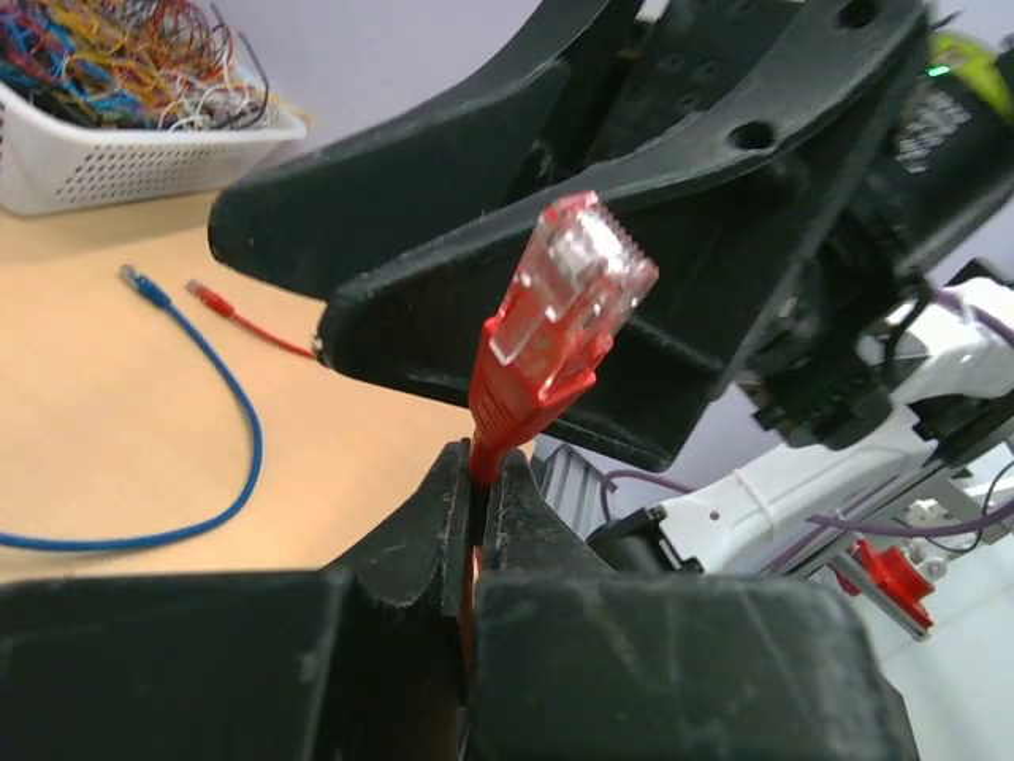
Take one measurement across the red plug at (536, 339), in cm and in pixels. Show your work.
Actual span ≈ 1.5 cm
Edges: (496, 315), (594, 374)
Apparent span = √((594 - 496)² + (374 - 315)²) = 114 px
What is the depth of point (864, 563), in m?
1.308
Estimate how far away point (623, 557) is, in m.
0.441
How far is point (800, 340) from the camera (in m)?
0.208
